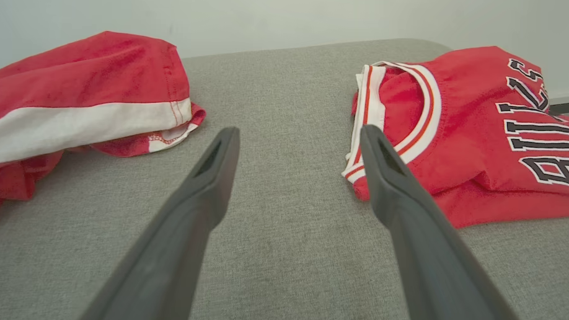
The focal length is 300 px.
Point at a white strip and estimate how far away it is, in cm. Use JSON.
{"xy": [38, 130], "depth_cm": 20.7}
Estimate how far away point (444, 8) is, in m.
0.66
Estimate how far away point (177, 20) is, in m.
0.59
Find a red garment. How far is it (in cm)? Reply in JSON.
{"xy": [509, 163], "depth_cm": 22.8}
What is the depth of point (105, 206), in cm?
22.0
